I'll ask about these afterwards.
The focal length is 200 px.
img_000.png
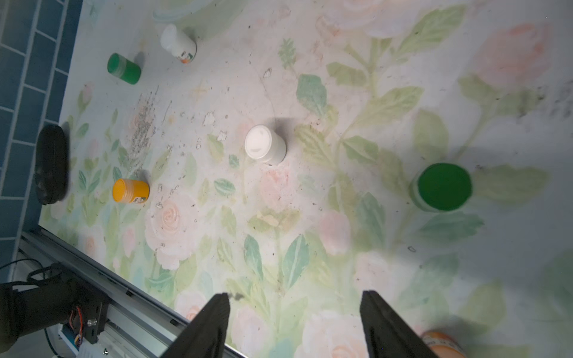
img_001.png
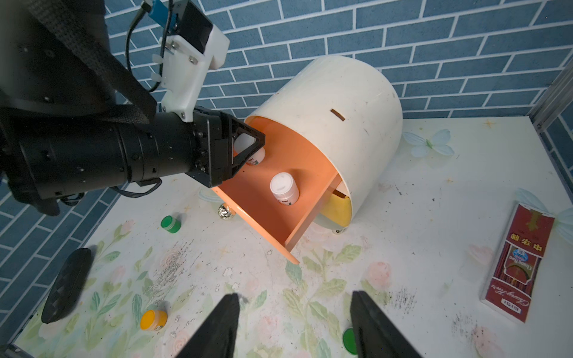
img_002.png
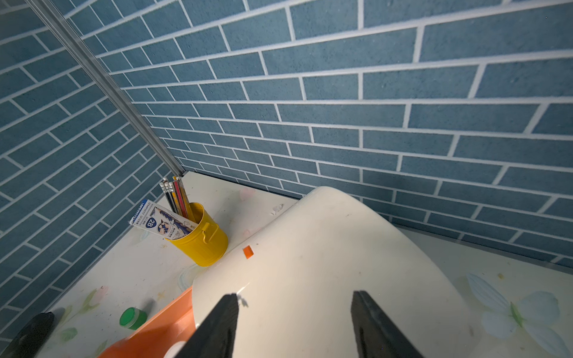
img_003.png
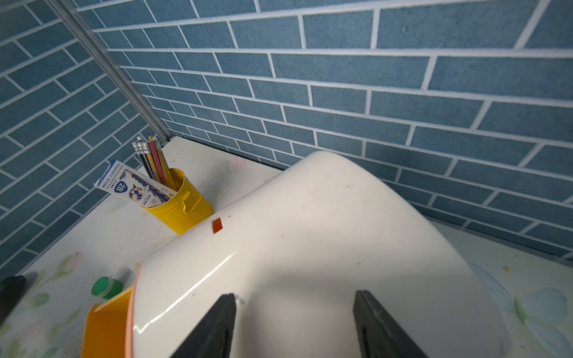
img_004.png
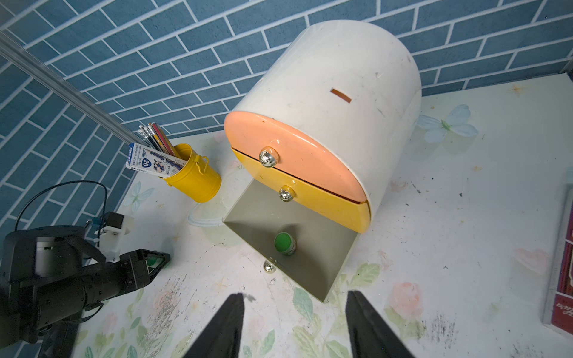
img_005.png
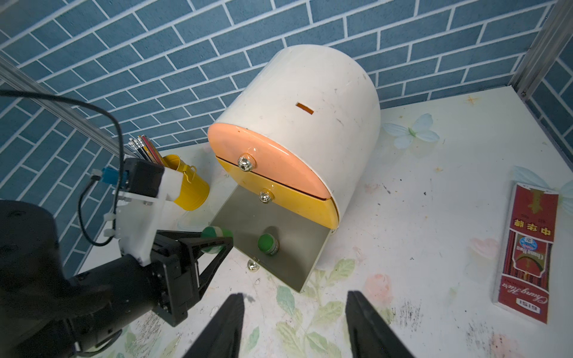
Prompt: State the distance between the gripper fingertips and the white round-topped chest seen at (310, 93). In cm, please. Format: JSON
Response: {"estimate_cm": 22.1}

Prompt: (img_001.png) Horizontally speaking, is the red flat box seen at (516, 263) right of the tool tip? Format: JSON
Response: {"estimate": true}

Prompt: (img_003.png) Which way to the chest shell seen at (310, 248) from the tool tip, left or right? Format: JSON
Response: {"estimate": "right"}

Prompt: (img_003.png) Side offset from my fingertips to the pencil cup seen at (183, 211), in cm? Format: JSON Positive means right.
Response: {"right_cm": -20.9}

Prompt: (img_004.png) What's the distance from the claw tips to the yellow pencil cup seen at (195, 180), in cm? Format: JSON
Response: {"estimate_cm": 44.0}

